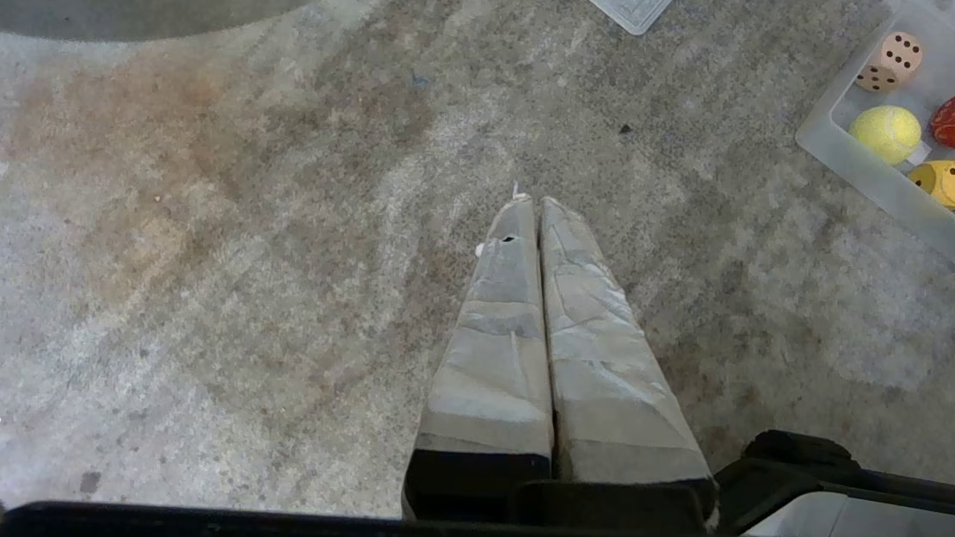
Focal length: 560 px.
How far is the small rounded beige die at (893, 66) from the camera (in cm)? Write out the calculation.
Actual size: about 4.8 cm
Opposite edges: (874, 52), (910, 78)
Size in pixels = sqrt((910 - 874)^2 + (78 - 52)^2) = 44 px
Depth = focal length * actual size / size in pixels = 560 * 4.8 / 44 = 61.1 cm
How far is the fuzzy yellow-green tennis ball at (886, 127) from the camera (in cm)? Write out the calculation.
Actual size: about 6.2 cm
Opposite edges: (865, 110), (913, 149)
Size in pixels = sqrt((913 - 865)^2 + (149 - 110)^2) = 62 px
Depth = focal length * actual size / size in pixels = 560 * 6.2 / 62 = 56.0 cm
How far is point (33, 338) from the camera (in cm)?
57.7
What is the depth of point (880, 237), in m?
0.633
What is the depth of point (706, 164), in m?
0.631
